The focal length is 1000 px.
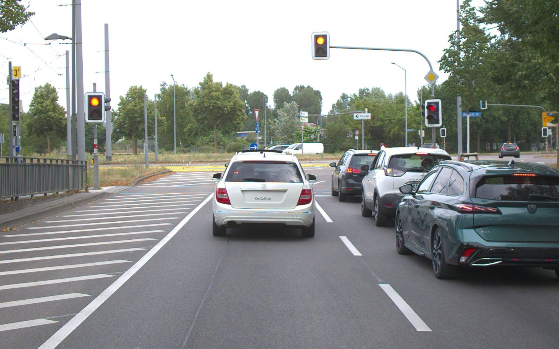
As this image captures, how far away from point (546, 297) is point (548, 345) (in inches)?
108

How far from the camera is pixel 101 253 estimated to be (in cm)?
1432

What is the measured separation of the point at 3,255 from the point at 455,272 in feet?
20.8

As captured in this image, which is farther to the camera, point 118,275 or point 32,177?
point 32,177

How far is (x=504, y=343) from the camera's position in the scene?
807 centimetres

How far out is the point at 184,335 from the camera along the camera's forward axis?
8221 millimetres

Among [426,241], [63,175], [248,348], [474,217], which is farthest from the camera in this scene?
[63,175]

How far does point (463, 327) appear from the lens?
883 cm

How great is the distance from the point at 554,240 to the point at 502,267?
0.74 metres

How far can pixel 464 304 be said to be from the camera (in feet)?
33.8

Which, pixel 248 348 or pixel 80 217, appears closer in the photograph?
pixel 248 348

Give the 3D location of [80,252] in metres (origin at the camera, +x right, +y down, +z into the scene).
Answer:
(-2.86, 1.18, 14.48)

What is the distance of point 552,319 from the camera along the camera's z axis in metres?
9.40

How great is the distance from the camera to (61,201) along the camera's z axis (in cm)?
2396

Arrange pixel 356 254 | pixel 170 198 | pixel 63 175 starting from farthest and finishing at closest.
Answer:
pixel 170 198 > pixel 63 175 > pixel 356 254

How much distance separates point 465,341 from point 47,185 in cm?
1706

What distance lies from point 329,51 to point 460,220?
25.2 m

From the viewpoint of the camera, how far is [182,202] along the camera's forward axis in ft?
87.6

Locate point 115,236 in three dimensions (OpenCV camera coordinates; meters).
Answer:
(-2.76, 1.11, 16.95)

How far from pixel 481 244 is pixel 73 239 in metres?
7.68

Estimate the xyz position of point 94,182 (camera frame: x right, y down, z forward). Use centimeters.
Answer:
(-547, 35, 2976)

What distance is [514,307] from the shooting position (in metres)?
10.1

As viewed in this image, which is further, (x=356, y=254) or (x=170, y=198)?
(x=170, y=198)
